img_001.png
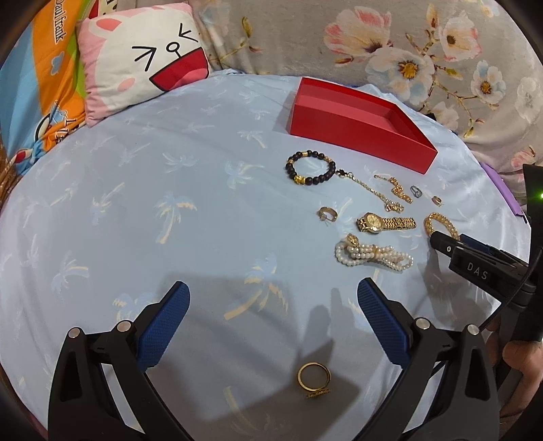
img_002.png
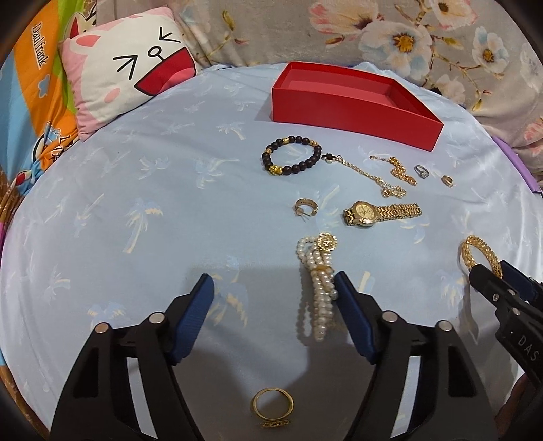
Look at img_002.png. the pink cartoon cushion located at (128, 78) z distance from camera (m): 0.302
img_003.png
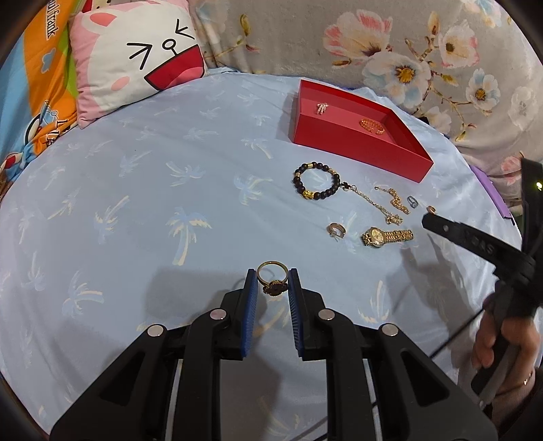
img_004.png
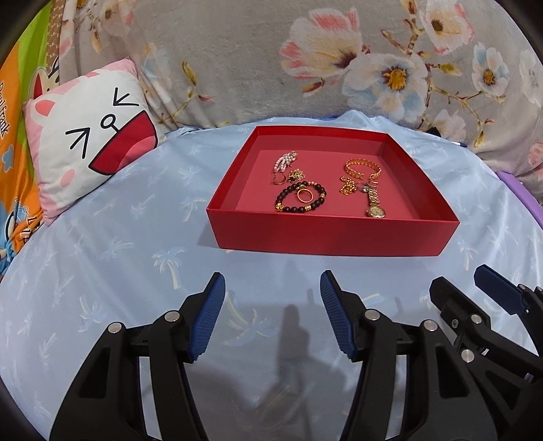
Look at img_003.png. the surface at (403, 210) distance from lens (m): 0.239
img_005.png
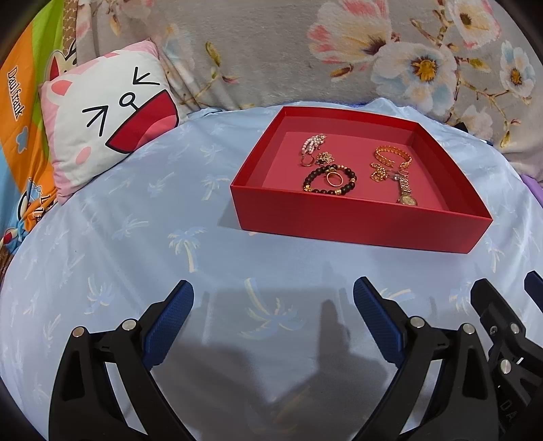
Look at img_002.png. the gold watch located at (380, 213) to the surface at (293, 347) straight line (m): 0.119
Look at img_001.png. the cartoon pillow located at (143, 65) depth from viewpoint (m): 0.299
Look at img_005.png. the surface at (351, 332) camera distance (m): 0.115
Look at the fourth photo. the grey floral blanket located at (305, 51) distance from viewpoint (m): 0.328
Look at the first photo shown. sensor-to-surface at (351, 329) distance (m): 0.121
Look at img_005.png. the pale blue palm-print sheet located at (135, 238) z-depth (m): 0.189
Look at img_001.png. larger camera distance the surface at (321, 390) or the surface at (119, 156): surface at (119, 156)
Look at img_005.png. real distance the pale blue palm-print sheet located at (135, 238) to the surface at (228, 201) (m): 0.112
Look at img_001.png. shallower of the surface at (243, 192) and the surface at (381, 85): surface at (243, 192)
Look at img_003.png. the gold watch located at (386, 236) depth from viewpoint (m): 0.202
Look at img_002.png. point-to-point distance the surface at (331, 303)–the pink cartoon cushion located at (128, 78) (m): 0.544
